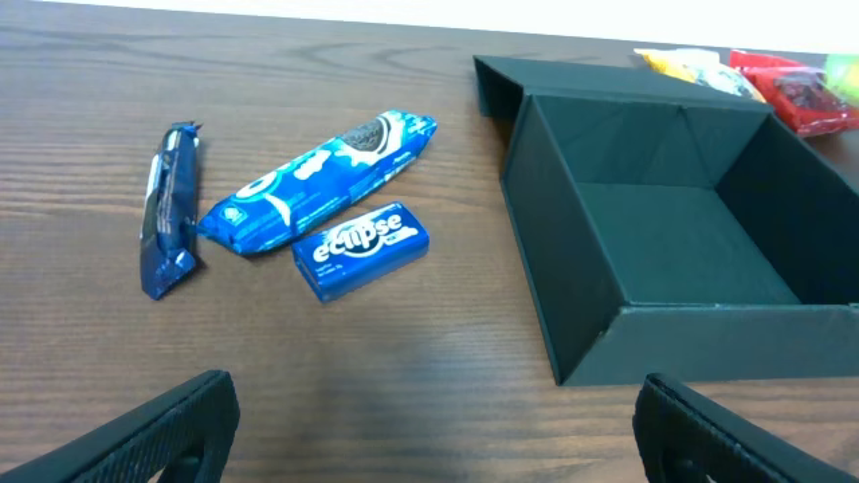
**Where does the thin blue packet at <320, 183> sit, left or right, with respect to the gripper?**
left

**please estimate depth for the thin blue packet at <320, 183>**
about 28 cm

